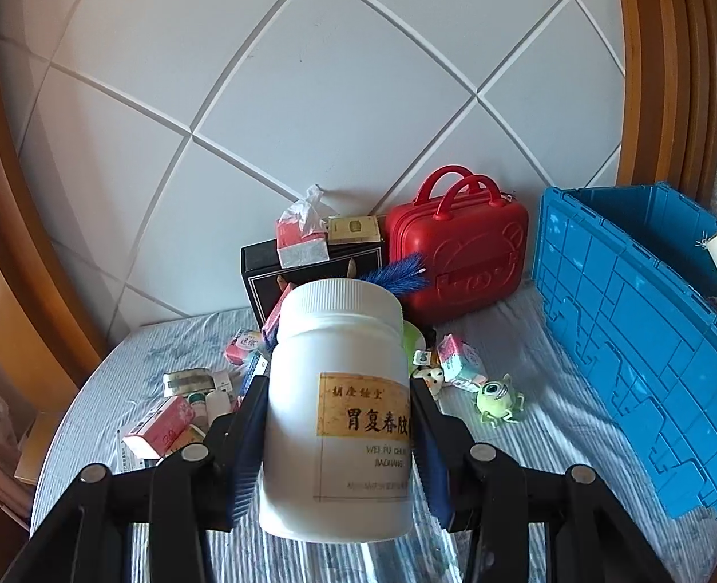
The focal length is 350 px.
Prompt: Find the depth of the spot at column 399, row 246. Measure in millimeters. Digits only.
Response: 629

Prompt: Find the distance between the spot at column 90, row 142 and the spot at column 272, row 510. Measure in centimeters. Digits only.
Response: 81.2

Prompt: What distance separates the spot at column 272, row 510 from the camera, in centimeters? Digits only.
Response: 7.9

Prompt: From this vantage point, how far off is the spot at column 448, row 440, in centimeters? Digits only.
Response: 8.3

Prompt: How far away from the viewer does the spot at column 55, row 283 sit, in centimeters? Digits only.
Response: 60.1

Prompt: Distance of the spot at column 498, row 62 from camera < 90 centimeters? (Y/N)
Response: Y

